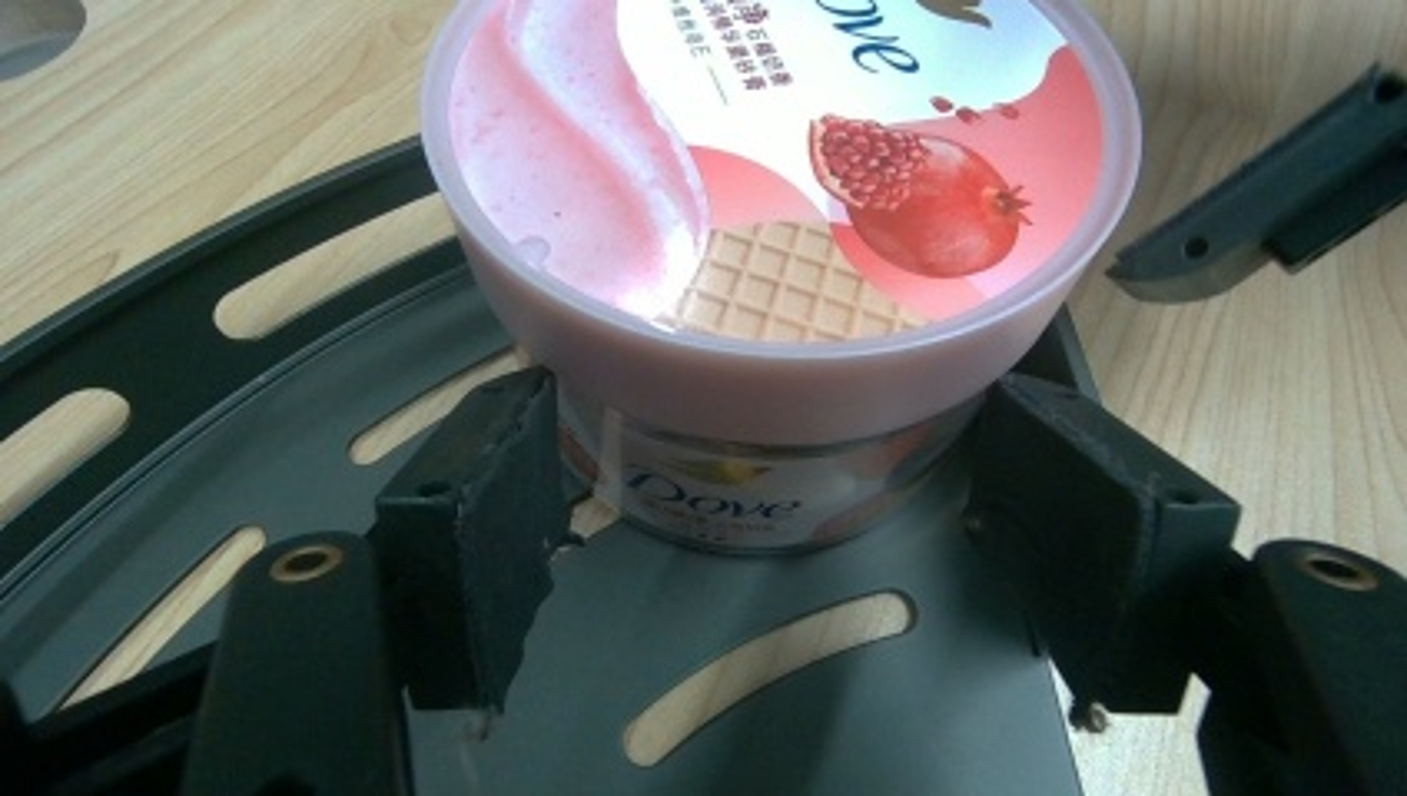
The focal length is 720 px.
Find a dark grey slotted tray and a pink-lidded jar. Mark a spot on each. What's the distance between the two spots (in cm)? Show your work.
Dark grey slotted tray: pixel (920, 714), depth ≈ 12.4 cm
Pink-lidded jar: pixel (788, 194), depth ≈ 8.8 cm
Offset across the image ≈ 8.4 cm
Depth offset = 12.4 - 8.8 = 3.6 cm
Total distance = √(offset across the image² + depth offset²) = √(8.4² + 3.6²) = 9.1 cm
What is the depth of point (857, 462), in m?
0.10
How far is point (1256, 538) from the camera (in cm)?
14.2
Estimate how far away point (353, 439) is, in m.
0.15
